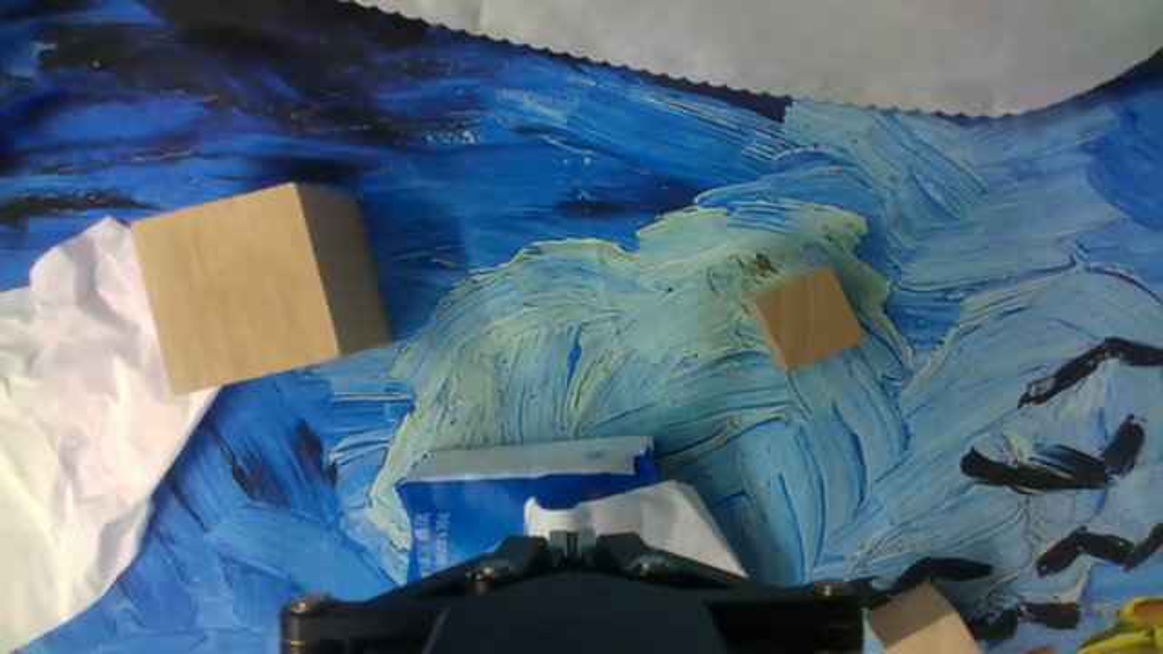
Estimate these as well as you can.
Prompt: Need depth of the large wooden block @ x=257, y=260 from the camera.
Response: 27.2 centimetres

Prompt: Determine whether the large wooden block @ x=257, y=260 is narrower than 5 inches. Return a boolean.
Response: True

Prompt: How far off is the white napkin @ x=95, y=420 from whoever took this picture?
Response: 32.8 centimetres

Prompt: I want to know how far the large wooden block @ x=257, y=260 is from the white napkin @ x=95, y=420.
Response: 11.8 centimetres

